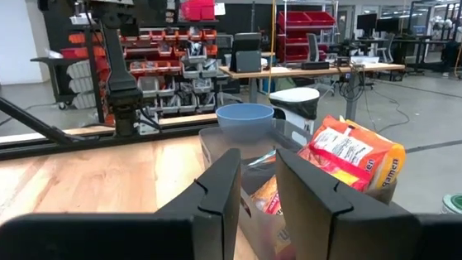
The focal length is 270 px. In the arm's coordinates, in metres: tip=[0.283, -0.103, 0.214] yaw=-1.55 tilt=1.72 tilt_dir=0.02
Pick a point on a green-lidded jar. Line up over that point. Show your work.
Green-lidded jar: pixel (459, 203)
Going straight down, the gripper lands: below the image
Offset right in the image ≈ 0.193 m
Offset up in the image ≈ 0.113 m
Image right, in the arm's axes = (cos(yaw), sin(yaw)) = (cos(-1.55), sin(-1.55)) = (0.021, -1.000)
Image up, in the arm's axes = (-sin(yaw), cos(yaw)) = (1.000, 0.021)
Move = offset right * image right + offset up * image up = 0.193 * (0.021, -1.000) + 0.113 * (1.000, 0.021) = (0.117, -0.191) m
Target = tip + move = (0.283, -0.103) + (0.117, -0.191) = (0.400, -0.294) m
Length of the move = sqrt(0.117^2 + (-0.191)^2) = 0.224 m
Already lined up (within 0.02 m)? 0.224 >= 0.02, so no
